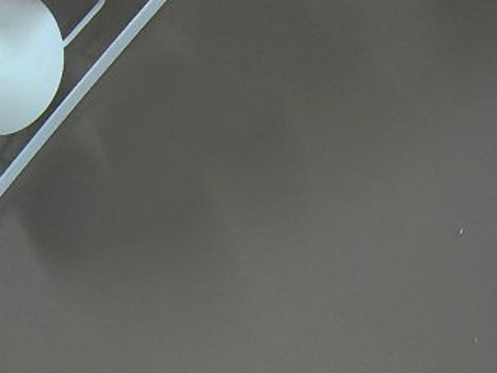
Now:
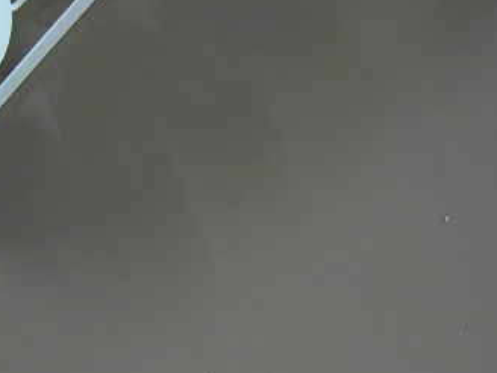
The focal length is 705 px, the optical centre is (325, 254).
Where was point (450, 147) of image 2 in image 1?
[464, 165]
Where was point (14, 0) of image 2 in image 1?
[64, 38]
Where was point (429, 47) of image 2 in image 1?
[443, 72]
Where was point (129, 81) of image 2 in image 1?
[167, 108]
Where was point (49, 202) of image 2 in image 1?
[95, 220]
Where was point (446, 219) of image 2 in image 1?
[461, 231]
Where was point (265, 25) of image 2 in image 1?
[291, 55]
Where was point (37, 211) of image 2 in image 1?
[84, 228]
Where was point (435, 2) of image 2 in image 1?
[448, 30]
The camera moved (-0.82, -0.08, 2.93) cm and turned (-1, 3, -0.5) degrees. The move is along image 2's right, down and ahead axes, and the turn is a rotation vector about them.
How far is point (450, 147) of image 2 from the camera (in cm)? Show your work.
Match in image 1: (464, 165)
Lens distortion: small
Corrected for the turn = (464, 165) rotated by (1, -3, 0.5) degrees = (427, 154)
Shift in x = 427 - 450 = -23 px
Pixels from centre = 427 - 325 = 102 px
Depth = (focal length * move right - pixels from centre * move ahead) / shift = (705 * (-0.82) - 102 * 2.93) / (-23) = (-578.1 - 298.86) / (-23) = -876.96 / (-23) = 38.1 cm
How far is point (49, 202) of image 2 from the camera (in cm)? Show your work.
Match in image 1: (95, 220)
Lens distortion: small
Corrected for the turn = (95, 220) rotated by (1, -3, 0.5) degrees = (54, 205)
Shift in x = 54 - 49 = 5 px, too small to triangulate
Depth ≈ 40.1 cm
